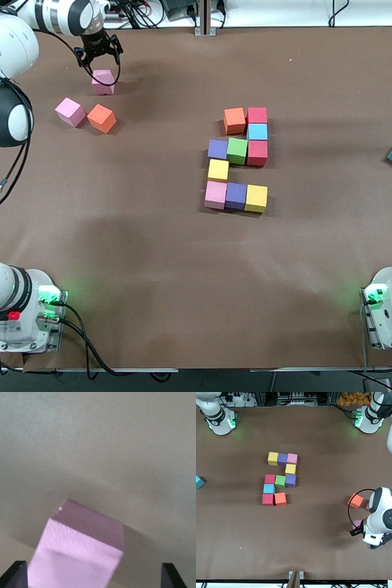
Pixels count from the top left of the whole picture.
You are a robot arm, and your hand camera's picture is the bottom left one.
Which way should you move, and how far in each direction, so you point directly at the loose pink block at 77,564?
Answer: Left by 1.4 cm, then up by 0.4 cm
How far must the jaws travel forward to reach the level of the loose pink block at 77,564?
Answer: 0.9 cm
